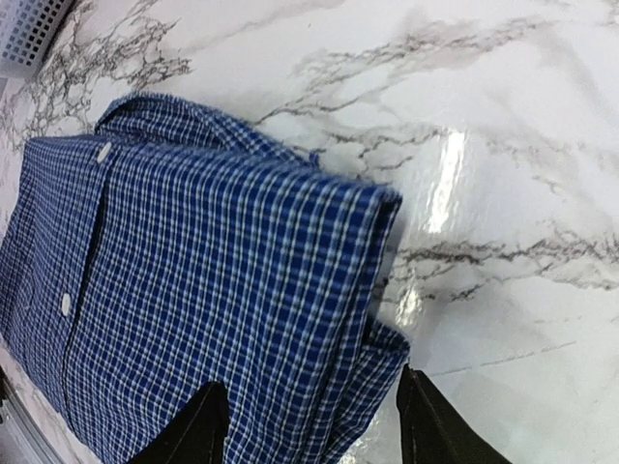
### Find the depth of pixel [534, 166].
Roughly 0.108 m.

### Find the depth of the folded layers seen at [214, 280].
Roughly 0.122 m.

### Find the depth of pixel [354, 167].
Roughly 0.138 m.

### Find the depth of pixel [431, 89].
Roughly 0.126 m.

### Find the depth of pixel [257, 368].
Roughly 0.109 m.

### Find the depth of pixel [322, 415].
Roughly 0.106 m.

